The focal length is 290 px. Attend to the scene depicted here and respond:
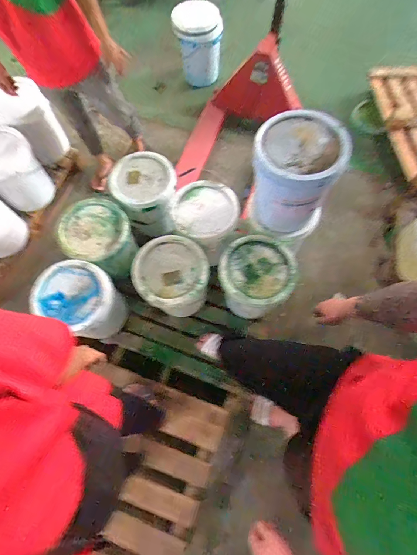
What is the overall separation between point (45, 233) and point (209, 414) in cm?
144.1

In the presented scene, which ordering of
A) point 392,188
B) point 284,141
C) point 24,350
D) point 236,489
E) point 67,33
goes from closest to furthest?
point 24,350 → point 284,141 → point 67,33 → point 236,489 → point 392,188

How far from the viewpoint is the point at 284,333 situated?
149.8 centimetres

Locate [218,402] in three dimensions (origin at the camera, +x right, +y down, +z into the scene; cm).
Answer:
(4.8, 61.1, 142.2)

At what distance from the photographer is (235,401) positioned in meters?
1.41

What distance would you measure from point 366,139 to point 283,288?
1.45m

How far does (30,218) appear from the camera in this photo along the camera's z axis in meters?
1.77

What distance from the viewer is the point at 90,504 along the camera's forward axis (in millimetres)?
1184

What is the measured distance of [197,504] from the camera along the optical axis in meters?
1.30

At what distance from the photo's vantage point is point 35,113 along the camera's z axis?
5.119 feet

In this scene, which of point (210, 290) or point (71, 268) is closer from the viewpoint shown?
point (71, 268)

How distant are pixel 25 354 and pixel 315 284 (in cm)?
178.3

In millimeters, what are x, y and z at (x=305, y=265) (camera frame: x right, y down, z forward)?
(620, -74, 1859)

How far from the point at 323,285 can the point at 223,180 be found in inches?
38.66

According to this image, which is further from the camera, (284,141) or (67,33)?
(67,33)

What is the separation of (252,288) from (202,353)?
487 millimetres

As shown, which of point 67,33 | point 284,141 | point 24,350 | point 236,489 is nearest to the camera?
point 24,350

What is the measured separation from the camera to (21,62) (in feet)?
4.21

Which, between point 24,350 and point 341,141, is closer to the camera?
point 24,350

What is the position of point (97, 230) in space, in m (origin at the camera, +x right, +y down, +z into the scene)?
(-0.511, -0.218, 1.349)

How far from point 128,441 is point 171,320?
1.906 feet

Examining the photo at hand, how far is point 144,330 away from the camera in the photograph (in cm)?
152.5

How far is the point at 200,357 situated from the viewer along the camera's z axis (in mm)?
1469
